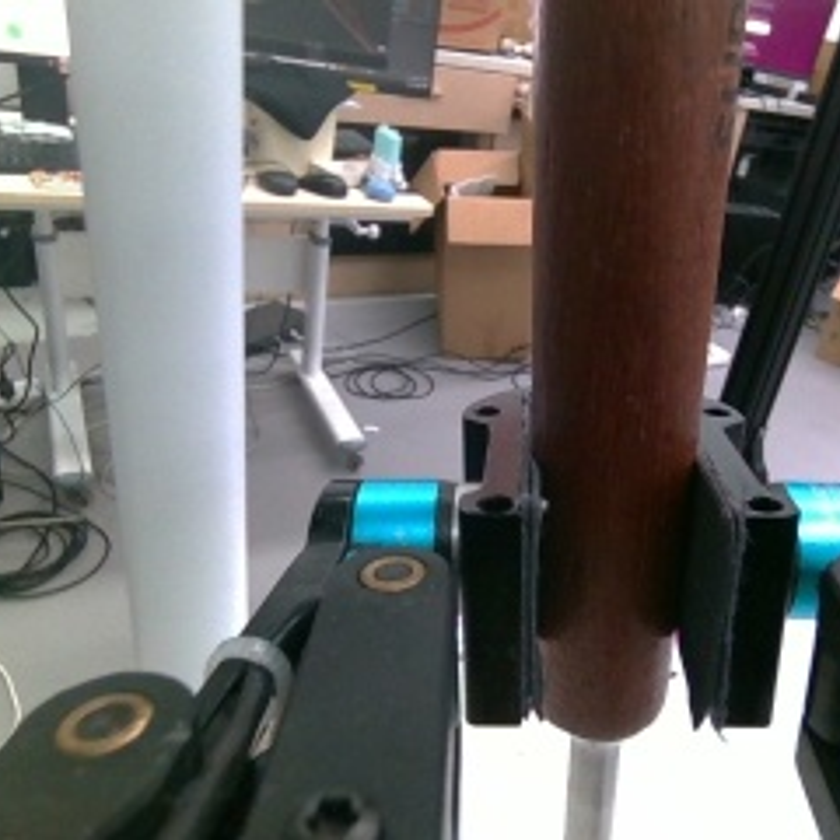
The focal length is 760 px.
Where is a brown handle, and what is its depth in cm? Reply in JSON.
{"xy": [638, 64], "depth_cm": 7.2}
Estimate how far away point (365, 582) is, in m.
0.070
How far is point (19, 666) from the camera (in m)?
1.170
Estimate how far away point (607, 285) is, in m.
0.080
